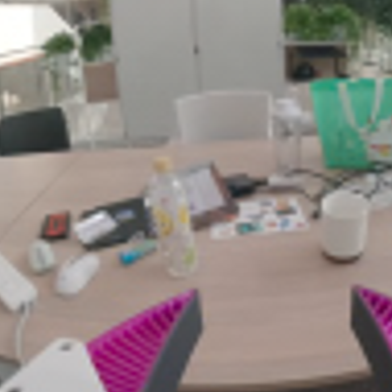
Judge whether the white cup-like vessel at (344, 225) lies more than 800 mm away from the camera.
No.
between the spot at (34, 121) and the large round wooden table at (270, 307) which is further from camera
The spot at (34, 121) is deeper.
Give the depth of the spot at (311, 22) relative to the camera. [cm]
I'd say 292.7 cm.
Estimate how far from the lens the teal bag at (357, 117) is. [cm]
Roughly 89.2 cm.
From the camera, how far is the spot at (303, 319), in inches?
20.4 in from the camera.
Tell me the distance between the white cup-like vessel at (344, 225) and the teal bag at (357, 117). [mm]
Just about 447 mm.
